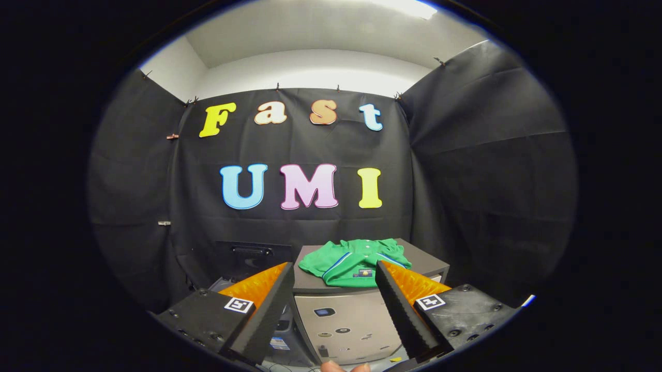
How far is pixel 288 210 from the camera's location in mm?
982

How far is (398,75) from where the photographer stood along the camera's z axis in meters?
1.240

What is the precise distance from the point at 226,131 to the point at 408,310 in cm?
131.2

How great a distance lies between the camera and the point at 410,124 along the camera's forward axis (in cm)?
107.0

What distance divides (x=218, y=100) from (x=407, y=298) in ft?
5.308

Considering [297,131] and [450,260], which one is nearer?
[450,260]

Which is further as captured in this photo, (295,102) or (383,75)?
(383,75)

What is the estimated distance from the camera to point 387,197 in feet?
3.603

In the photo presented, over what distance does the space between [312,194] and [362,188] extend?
326 mm

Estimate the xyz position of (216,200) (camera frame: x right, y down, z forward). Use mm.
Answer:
(-749, 52, 884)

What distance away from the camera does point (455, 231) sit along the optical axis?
0.718 metres

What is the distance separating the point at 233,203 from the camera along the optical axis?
909 mm

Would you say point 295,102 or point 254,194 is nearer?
point 254,194

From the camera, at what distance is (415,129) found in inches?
40.78

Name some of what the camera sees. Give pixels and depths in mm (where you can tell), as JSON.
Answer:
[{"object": "green polo shirt", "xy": [357, 261]}, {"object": "grey cabinet", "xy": [424, 263], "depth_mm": 330}]

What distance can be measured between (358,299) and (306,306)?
10.7 cm

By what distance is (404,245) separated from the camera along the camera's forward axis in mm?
501

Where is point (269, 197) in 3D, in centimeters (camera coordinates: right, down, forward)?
(-39.7, 2.8, 96.4)
